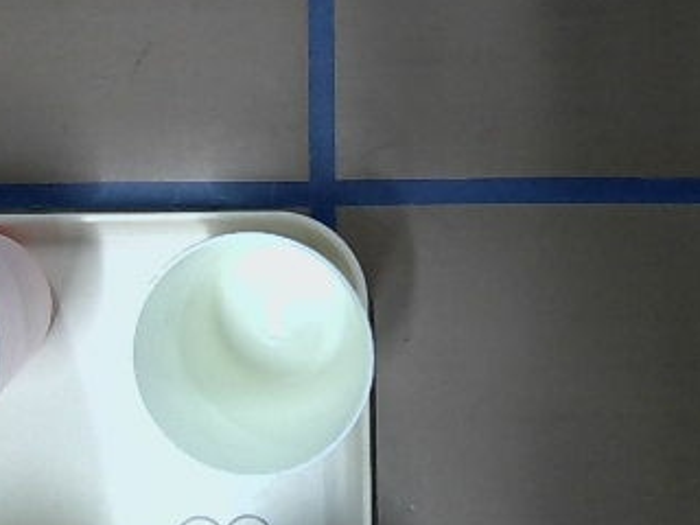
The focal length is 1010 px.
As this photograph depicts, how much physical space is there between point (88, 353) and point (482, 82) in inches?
7.26

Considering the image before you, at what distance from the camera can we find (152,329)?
1.087 ft

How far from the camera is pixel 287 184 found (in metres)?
0.39

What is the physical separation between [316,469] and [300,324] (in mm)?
58

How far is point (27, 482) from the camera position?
0.41 metres

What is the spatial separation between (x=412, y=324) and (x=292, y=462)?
3.53 inches

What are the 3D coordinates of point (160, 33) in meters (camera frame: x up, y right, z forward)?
(0.087, -0.072, 0.383)

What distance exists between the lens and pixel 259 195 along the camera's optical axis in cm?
39.0

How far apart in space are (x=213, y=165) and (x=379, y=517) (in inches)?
6.03

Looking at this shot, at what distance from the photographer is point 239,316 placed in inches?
15.51

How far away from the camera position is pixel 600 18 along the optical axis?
14.81 inches

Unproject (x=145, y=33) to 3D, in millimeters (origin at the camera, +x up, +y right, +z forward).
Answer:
(87, -77, 383)

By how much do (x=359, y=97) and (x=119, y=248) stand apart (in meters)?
0.11

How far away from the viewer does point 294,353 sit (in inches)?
15.53

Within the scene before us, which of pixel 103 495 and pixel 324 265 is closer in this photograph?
pixel 324 265

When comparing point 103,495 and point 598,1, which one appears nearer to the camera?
point 598,1

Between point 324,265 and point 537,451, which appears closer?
point 324,265

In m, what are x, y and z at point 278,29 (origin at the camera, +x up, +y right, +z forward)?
(0.088, -0.027, 0.381)

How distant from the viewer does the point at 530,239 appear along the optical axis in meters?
0.39

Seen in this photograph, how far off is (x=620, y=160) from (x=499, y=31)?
0.219ft

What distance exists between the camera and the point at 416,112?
38.3 centimetres
